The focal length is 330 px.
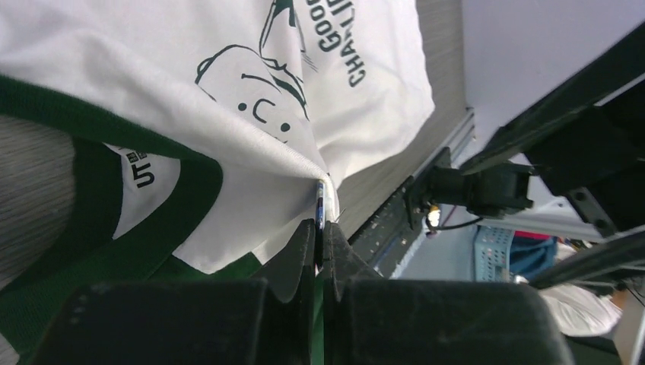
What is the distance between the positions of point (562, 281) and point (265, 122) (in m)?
0.18

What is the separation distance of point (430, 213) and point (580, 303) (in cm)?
128.0

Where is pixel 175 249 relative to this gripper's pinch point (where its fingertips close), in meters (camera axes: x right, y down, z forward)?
(-0.081, 0.020, 0.039)

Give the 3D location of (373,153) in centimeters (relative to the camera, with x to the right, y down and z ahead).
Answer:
(6.1, -3.5, 39.4)

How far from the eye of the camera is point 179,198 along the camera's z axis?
194 millimetres

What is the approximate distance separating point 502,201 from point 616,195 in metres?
0.28

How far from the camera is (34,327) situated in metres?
0.15

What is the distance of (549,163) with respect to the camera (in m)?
0.22

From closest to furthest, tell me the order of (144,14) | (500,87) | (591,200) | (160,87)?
(160,87), (144,14), (591,200), (500,87)

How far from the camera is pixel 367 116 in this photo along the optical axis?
375 millimetres

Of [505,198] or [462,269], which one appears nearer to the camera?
[505,198]

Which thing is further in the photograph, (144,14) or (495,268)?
(495,268)

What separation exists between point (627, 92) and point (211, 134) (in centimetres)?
23.8

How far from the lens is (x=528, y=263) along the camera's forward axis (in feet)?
3.07

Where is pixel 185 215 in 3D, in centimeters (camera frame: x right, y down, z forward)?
(-8.0, 1.9, 19.1)

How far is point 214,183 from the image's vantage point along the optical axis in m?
0.19

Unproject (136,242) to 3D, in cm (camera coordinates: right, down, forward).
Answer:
(-10.5, 3.4, 18.5)

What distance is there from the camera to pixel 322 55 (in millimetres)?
314

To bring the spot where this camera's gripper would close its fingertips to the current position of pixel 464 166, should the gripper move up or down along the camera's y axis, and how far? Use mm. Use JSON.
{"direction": "up", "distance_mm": 28}

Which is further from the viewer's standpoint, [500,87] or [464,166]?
[500,87]

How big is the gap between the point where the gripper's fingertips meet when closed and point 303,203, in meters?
0.02

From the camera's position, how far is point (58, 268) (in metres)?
0.16

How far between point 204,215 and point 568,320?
1.72 metres

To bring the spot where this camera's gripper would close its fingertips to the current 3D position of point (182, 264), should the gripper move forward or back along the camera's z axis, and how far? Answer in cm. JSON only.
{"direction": "forward", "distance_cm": 4.3}

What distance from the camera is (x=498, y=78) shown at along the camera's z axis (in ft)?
2.34

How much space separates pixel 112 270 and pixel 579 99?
26.9 cm

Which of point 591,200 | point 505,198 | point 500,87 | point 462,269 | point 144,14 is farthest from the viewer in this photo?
point 462,269
